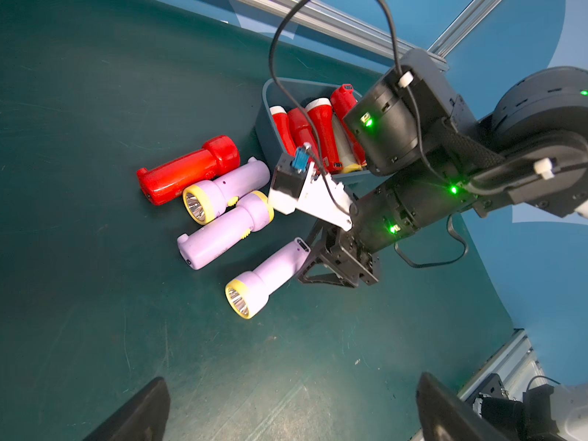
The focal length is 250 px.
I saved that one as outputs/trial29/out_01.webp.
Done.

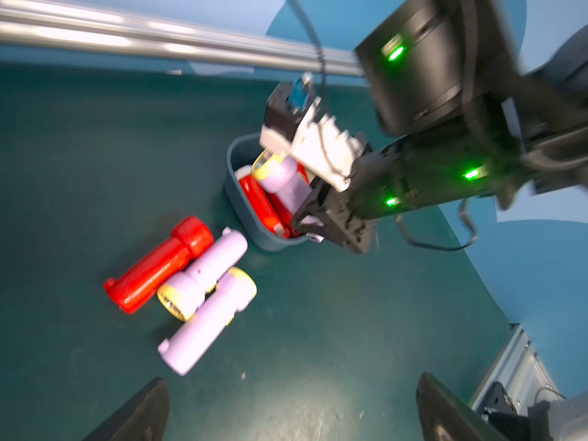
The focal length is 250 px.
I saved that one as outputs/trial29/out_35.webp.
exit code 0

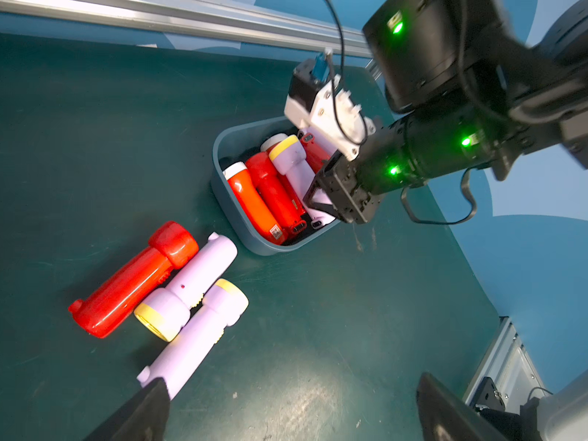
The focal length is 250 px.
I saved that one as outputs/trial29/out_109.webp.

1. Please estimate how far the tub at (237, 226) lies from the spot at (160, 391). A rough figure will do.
I get 24 cm.
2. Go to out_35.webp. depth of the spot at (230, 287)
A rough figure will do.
Estimated at 29 cm.
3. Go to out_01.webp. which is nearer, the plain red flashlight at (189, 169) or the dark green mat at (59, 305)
It's the dark green mat.
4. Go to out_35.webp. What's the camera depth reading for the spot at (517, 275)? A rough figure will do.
I'd say 60 cm.
